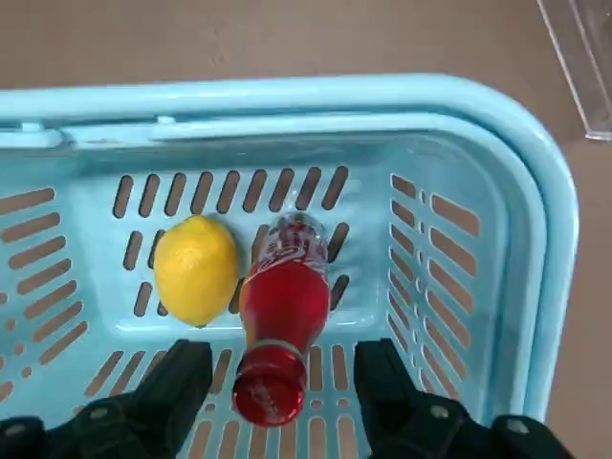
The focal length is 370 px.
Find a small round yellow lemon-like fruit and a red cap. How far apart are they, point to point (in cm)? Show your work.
Small round yellow lemon-like fruit: at (195, 271), depth ≈ 26.5 cm
Red cap: at (271, 389), depth ≈ 13.7 cm
Difference across the image ≈ 7.4 cm
Depth difference = 26.5 - 13.7 = 12.8 cm
Straight-line distance = √(difference across the image² + depth difference²) = √(7.4² + 12.8²) = 14.8 cm
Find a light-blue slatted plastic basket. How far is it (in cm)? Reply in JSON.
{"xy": [420, 96], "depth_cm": 11.3}
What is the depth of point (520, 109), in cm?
11.6
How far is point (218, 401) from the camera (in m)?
0.270
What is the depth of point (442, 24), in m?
0.266
